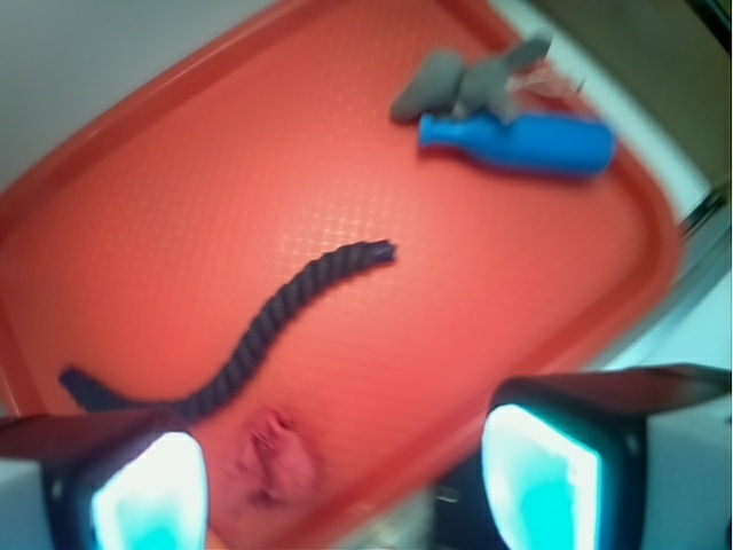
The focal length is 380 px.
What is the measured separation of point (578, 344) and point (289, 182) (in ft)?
0.64

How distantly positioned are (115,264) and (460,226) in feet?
0.72

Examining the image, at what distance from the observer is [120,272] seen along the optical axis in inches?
9.24

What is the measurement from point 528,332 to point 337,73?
0.682 ft

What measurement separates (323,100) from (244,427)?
8.16 inches

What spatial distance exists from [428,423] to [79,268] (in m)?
0.24

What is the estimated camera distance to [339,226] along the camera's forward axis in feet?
0.77

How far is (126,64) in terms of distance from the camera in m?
0.24

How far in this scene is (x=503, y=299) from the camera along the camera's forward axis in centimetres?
22.1

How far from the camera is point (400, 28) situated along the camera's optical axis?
0.26 metres

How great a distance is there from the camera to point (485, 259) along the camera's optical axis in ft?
0.74

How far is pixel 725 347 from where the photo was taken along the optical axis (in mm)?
211

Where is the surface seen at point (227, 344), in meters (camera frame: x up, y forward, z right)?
(-0.038, 0.224, -0.072)

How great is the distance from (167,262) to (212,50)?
0.490 ft

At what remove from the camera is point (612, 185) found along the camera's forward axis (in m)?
0.23

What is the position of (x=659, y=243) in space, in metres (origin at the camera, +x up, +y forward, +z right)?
(0.022, 0.215, 0.188)

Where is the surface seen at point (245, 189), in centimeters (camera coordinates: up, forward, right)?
(5.8, 24.1, -6.6)

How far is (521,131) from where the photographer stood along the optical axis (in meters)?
0.21
